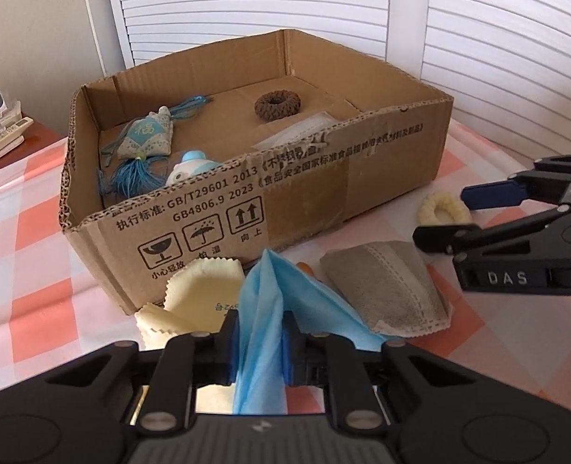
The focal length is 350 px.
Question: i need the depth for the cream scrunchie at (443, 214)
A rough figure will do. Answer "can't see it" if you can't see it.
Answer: approximately 24 centimetres

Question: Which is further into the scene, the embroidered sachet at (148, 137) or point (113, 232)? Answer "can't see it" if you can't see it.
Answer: the embroidered sachet at (148, 137)

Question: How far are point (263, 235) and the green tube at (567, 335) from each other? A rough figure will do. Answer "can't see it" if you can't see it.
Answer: can't see it

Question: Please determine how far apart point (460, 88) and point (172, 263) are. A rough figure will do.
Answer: approximately 40 centimetres

